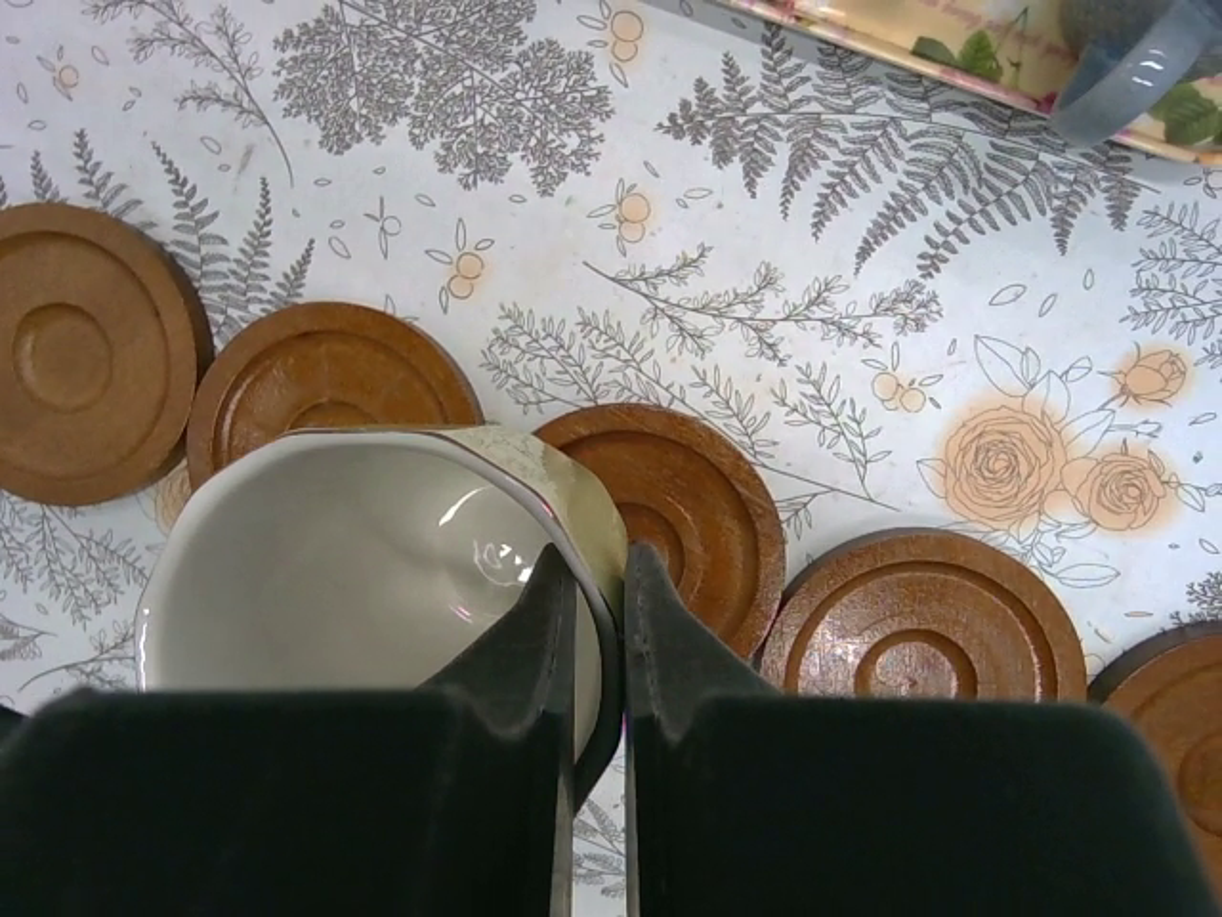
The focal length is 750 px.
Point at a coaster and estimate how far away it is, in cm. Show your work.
Position in the image: (104, 323)
Endpoints: (105, 216), (105, 499)
Span in the image = 499 - 216 = 283 px
Physical span ≈ 10.2 cm
Depth = focal length * physical span / span in the image = 750 * 10.2 / 283 = 27.0 cm
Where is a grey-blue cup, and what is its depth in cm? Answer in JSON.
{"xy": [1138, 46], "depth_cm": 17.4}
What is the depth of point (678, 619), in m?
0.102
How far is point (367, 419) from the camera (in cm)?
26.6
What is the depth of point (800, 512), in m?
0.263
